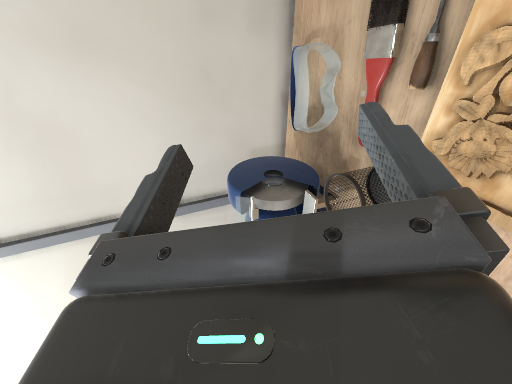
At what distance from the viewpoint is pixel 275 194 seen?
1.463 feet

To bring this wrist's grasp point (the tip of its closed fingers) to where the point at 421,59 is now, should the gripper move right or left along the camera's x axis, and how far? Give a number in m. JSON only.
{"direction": "right", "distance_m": 0.186}

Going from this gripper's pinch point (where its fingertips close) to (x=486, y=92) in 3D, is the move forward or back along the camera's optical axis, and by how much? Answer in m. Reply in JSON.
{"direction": "forward", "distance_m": 0.070}

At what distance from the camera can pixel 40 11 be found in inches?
14.92

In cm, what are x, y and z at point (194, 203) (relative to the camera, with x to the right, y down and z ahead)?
(-17.2, 3.2, 65.6)

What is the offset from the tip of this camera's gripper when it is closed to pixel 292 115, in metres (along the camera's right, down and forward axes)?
(0.080, -0.148, 0.409)

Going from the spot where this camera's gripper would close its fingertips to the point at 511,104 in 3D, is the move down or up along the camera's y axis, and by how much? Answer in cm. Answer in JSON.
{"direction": "up", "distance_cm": 4.3}

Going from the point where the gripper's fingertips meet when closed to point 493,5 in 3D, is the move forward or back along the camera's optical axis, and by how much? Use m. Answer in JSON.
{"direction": "forward", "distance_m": 0.057}

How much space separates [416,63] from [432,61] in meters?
0.015

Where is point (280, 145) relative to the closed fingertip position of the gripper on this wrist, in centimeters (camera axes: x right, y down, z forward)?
(6.5, -10.1, 53.2)

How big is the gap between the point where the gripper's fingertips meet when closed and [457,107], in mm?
230

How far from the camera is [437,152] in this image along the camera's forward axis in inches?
10.70

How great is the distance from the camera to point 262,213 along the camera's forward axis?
495 mm

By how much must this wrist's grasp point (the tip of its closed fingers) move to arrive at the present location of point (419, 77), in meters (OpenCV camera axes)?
(0.188, -0.102, 0.129)

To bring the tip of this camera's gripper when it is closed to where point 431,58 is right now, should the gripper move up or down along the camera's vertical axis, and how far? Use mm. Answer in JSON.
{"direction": "up", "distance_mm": 120}

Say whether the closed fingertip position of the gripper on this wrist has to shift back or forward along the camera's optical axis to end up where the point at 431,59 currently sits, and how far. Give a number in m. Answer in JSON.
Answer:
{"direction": "forward", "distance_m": 0.120}

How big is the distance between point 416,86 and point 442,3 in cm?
8.2

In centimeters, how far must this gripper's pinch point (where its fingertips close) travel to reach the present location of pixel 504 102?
23.1

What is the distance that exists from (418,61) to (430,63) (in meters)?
0.013

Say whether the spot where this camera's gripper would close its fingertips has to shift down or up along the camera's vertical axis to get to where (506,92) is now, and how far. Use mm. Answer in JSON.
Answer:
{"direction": "up", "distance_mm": 55}
